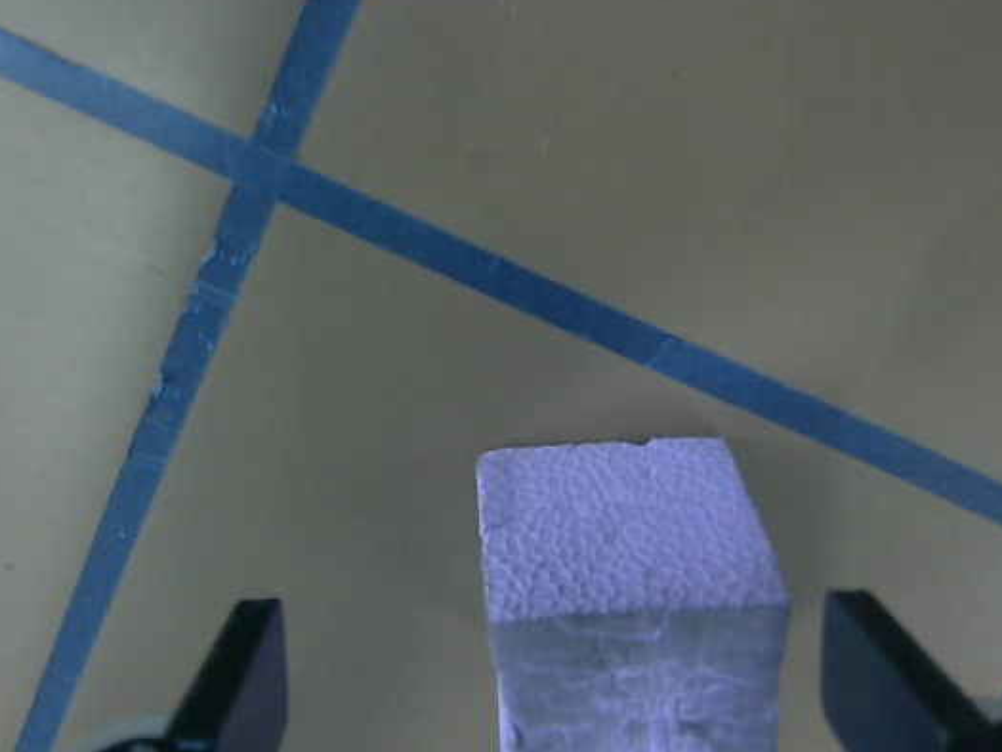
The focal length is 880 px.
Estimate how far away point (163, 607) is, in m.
0.236
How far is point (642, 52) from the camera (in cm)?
18.1
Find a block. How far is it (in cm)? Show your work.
Location: (636, 596)
Edge pixels: (487, 610), (784, 591)
Size in pixels = sqrt((784 - 487)**2 + (610 - 591)**2) = 298 px
Real size ~ 5.4 cm
Distance = focal length * real size / size in pixels = 880 * 5.4 / 298 = 15.9 cm
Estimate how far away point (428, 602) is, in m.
0.234
